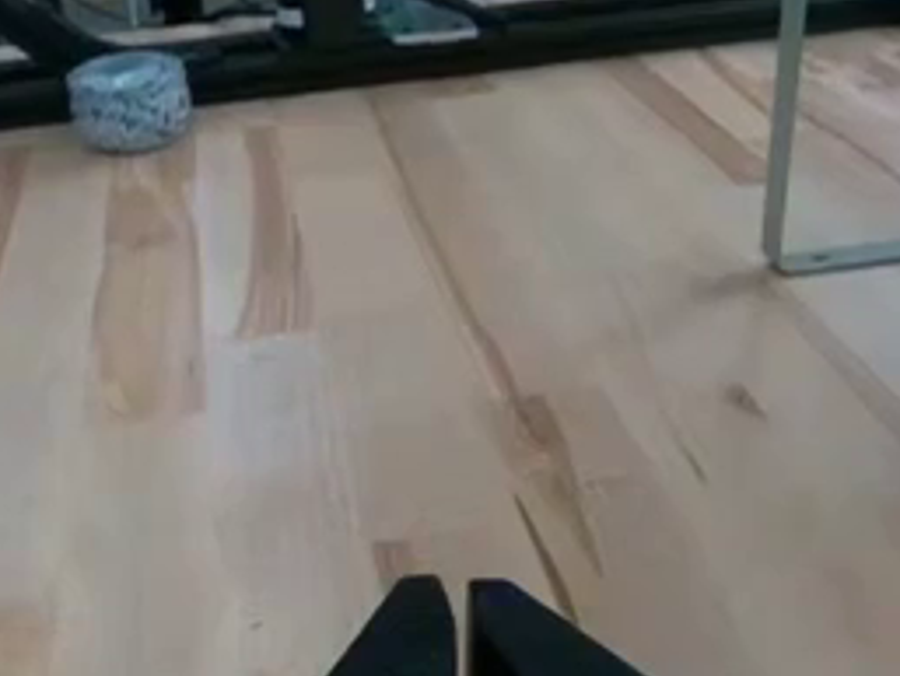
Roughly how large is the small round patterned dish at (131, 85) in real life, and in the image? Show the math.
Actual span ≈ 5.9 cm
Opposite edges: (71, 103), (187, 103)
Span in pixels = 187 - 71 = 116 px
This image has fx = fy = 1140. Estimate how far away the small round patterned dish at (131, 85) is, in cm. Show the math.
Distance from the camera = focal length * actual span / span in pixels = 1140 * 5.9 / 116 = 58.0 cm
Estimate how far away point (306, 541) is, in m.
0.32
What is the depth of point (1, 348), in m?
0.43
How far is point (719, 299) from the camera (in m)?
0.42
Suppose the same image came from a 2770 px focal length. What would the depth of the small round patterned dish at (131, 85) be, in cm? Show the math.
Distance from the camera = focal length * actual span / span in pixels = 2770 * 5.9 / 116 = 140.9 cm
